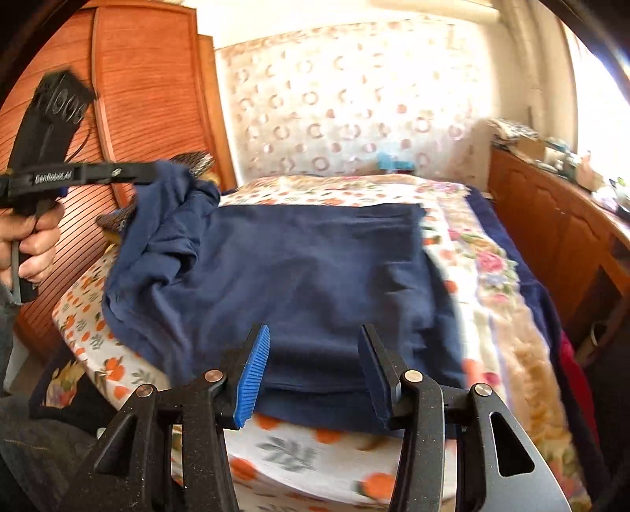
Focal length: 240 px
Operator: Of the two, the point at [241, 84] and the point at [477, 108], which is closest to the camera?
(A) the point at [477, 108] (B) the point at [241, 84]
Robot: A
Operator: Is the camera more than 70 cm away from the point at [501, 162]?
(A) Yes (B) No
Robot: A
Operator: depth from camera for the point at [149, 123]
(A) 39 cm (B) 83 cm
Robot: B
Operator: Work out which of the point at [422, 110] and the point at [269, 166] is closer to the camera.
(A) the point at [269, 166] (B) the point at [422, 110]
Robot: B
